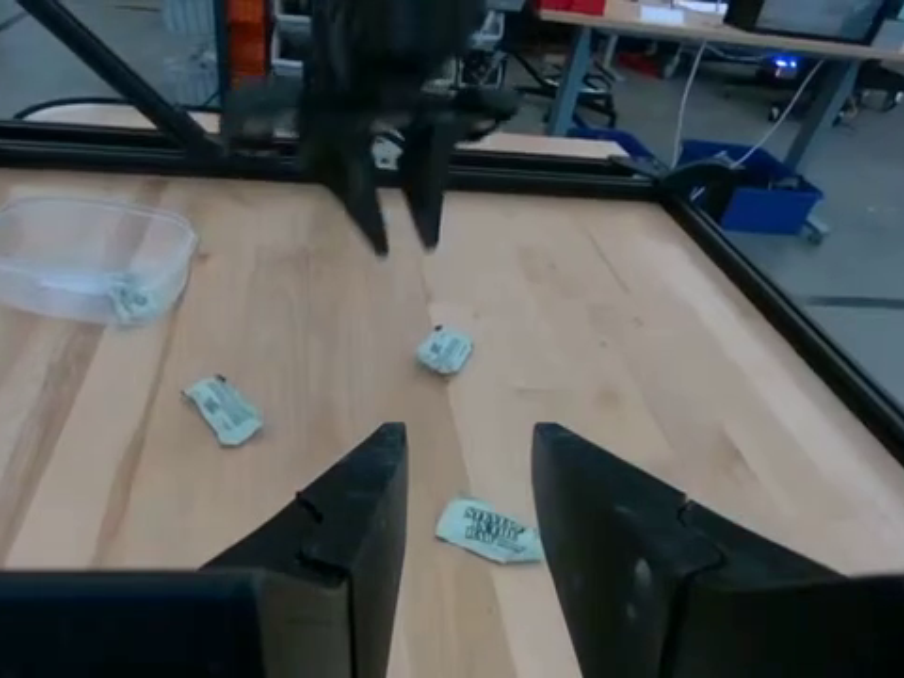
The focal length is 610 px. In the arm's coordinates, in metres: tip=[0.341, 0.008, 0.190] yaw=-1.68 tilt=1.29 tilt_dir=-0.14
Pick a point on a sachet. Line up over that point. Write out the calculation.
Sachet: pixel (484, 532)
Spot straight below the gripper: below the image
Gap right in the image: about 0.048 m
Gap up in the image: about 0.124 m
Image right, in the arm's axes = (cos(yaw), sin(yaw)) = (cos(-1.68), sin(-1.68)) = (-0.109, -0.994)
Image up, in the arm's axes = (-sin(yaw), cos(yaw)) = (0.994, -0.109)
Move = gap right * image right + gap up * image up = 0.048 * (-0.109, -0.994) + 0.124 * (0.994, -0.109) = (0.118, -0.061) m
Target = tip + move = (0.341, 0.008) + (0.118, -0.061) = (0.459, -0.053) m
Distance to move = sqrt(0.118^2 + (-0.061)^2) = 0.133 m
Lined up already (within 0.02 m)? 0.133 >= 0.02, so no
